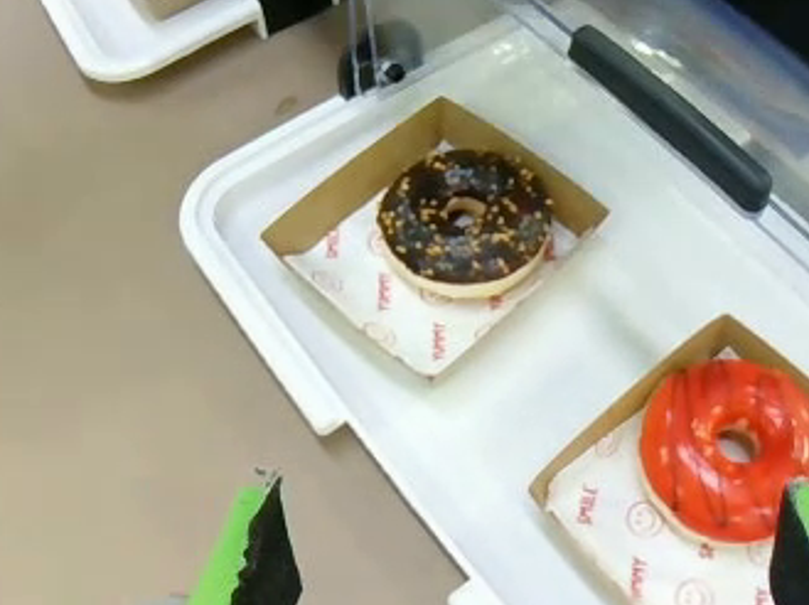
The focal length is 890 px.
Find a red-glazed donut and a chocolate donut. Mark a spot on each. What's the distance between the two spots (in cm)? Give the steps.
Red-glazed donut: at (724, 498), depth ≈ 38.6 cm
Chocolate donut: at (468, 215), depth ≈ 47.9 cm
Offset in the image plane ≈ 17.9 cm
Depth offset = 47.9 − 38.6 = 9.3 cm
Distance = √(offset in the image plane² + depth offset²) = √(17.9² + 9.3²) = 20.2 cm
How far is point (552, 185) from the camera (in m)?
0.498
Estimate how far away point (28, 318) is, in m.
0.465
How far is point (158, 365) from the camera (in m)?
0.453
